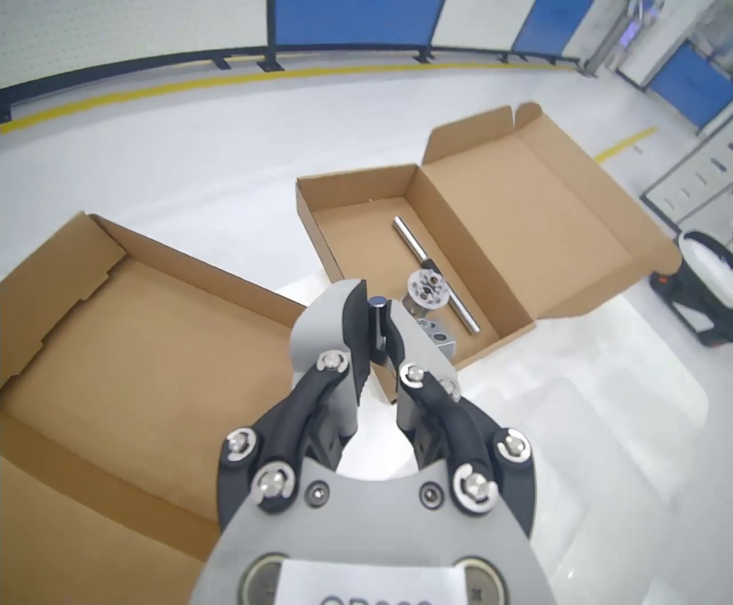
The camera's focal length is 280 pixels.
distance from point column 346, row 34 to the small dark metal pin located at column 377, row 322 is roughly 88.6 in
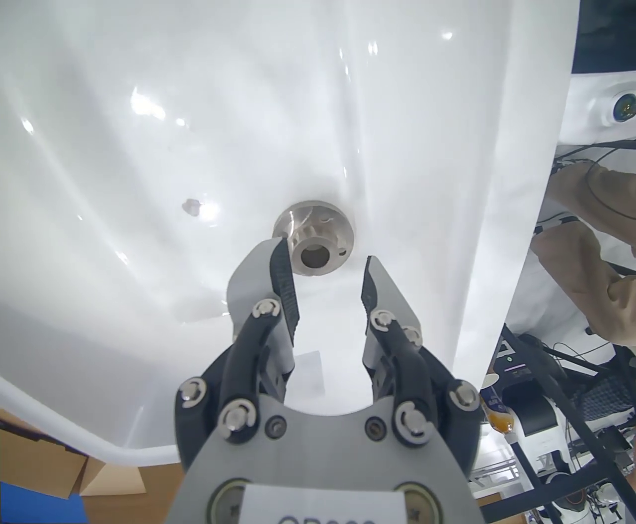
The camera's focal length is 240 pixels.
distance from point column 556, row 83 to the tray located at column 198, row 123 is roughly 7.9 in
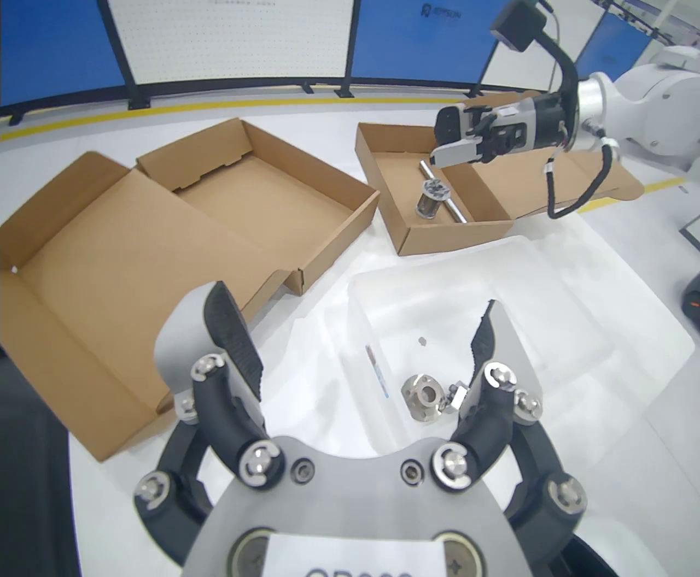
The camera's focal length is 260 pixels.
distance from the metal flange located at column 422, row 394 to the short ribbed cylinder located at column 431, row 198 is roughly 13.1 in
